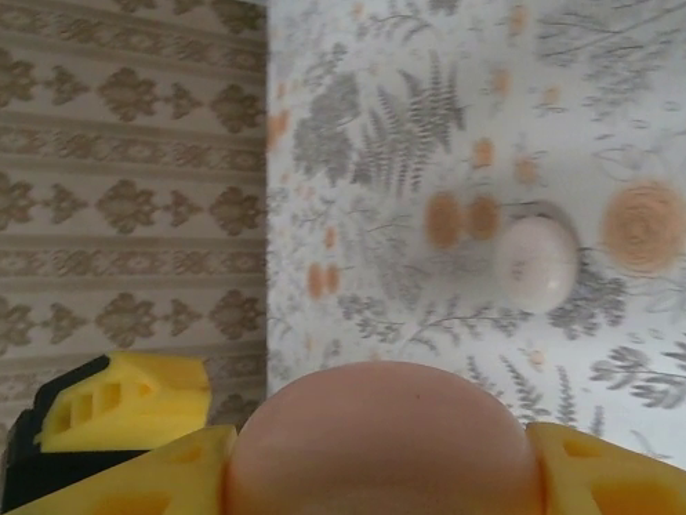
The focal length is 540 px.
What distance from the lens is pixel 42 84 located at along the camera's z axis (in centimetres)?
65.0

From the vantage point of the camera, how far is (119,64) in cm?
68.9

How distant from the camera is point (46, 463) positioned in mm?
183

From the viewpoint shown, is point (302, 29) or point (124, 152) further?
point (124, 152)

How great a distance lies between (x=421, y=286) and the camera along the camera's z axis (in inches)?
15.23

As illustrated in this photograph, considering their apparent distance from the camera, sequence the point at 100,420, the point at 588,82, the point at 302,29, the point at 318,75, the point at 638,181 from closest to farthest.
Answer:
the point at 100,420 → the point at 638,181 → the point at 588,82 → the point at 318,75 → the point at 302,29

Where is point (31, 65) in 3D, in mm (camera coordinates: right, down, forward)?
(-366, -225, 646)

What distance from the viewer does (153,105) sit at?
27.81 inches

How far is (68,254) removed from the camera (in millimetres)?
660

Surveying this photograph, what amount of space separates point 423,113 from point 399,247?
0.101m

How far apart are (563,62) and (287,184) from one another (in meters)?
0.393

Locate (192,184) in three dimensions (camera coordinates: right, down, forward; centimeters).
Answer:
(-19.9, -9.7, 72.7)

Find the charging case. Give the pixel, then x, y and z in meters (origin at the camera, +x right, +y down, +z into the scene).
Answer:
(384, 459), at (0.005, 0.026, 0.070)

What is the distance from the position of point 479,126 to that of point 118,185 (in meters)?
0.510

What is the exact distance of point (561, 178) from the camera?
0.274 m

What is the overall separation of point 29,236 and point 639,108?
64.6cm

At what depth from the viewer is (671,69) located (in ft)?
0.724

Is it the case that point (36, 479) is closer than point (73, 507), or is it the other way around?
point (73, 507)
